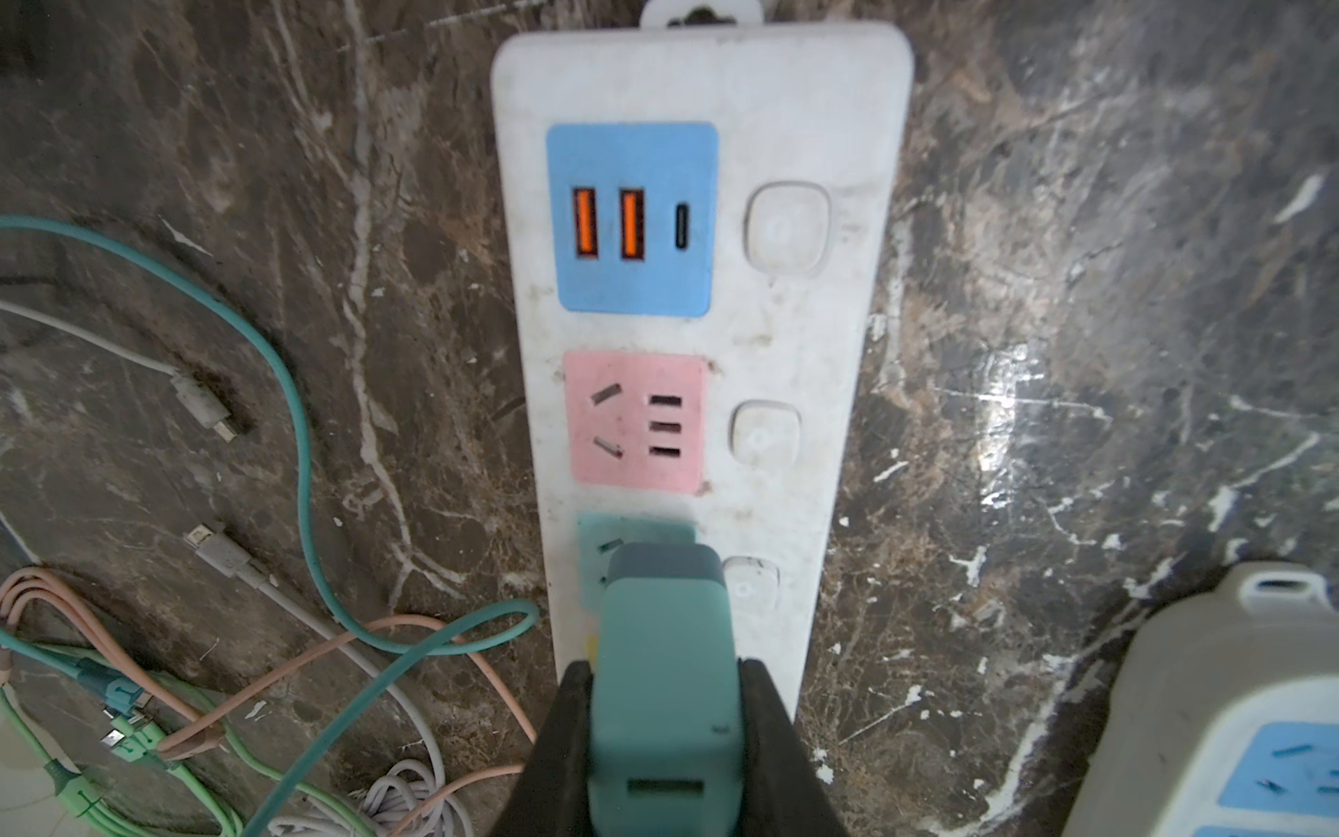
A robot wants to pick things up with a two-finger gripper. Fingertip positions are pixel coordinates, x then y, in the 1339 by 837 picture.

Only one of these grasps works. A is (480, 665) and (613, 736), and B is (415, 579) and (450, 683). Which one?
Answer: B

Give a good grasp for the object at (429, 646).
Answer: [[395, 603], [535, 688]]

